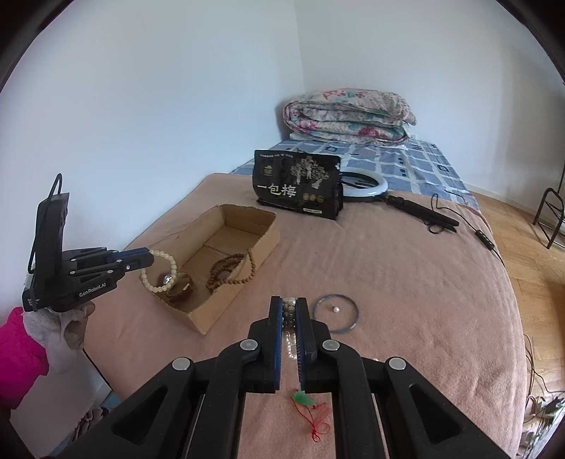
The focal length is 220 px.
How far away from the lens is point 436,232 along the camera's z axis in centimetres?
43.5

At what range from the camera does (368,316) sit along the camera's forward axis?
306 mm

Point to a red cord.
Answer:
[305, 400]

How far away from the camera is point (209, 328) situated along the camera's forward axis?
0.319 m

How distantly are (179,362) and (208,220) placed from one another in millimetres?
449

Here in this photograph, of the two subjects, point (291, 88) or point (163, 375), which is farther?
point (291, 88)

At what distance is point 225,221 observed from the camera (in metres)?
0.520

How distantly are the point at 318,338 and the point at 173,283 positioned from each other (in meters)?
0.370

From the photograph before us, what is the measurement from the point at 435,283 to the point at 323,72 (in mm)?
1628

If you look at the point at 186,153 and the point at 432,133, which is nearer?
the point at 186,153

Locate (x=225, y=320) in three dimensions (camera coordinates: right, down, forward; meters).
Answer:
(-0.093, 0.120, 0.330)

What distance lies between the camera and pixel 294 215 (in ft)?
1.789

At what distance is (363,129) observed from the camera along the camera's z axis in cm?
101.7

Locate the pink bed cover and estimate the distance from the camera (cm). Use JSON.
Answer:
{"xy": [406, 282], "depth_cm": 34.2}

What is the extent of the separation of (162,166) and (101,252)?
0.496m

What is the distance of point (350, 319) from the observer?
1.013 feet

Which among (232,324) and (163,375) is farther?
(232,324)

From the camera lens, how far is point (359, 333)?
0.288m

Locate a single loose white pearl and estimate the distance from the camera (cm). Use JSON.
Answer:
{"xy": [336, 309], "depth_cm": 32.1}

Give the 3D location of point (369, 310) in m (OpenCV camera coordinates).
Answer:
(0.137, 0.101, 0.314)
